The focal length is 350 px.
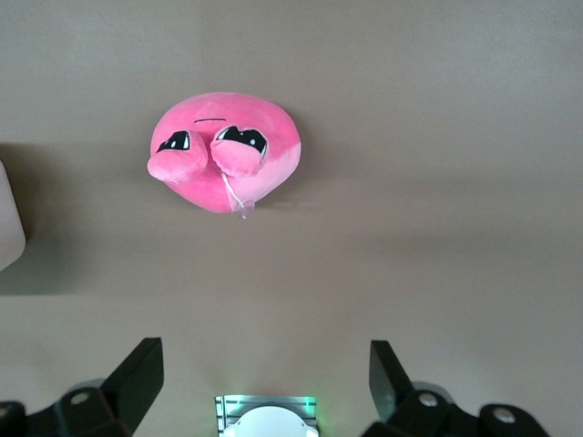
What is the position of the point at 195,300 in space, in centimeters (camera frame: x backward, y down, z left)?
(-61.2, 14.1, 17.1)

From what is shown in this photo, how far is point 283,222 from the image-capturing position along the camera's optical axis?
56.1 cm

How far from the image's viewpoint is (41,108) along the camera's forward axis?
1.657 feet

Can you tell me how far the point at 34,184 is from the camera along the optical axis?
544mm

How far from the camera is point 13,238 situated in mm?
519

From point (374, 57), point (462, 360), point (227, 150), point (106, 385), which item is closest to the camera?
point (106, 385)

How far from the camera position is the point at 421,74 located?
48.4 cm

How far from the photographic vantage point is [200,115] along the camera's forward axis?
385mm

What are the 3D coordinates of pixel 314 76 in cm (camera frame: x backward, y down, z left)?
(-48.7, -19.8, -2.9)

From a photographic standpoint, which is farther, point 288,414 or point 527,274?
point 288,414

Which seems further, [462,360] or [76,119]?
[462,360]

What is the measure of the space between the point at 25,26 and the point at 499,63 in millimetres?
644

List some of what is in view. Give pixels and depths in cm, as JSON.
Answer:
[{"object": "toy", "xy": [223, 150], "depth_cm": 33.1}]

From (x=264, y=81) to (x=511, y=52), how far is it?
0.338 meters

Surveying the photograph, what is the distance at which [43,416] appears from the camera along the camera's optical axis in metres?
0.104

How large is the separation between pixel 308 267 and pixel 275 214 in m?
0.107

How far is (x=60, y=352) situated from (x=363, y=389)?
1.893ft

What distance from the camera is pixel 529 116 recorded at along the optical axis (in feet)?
1.642
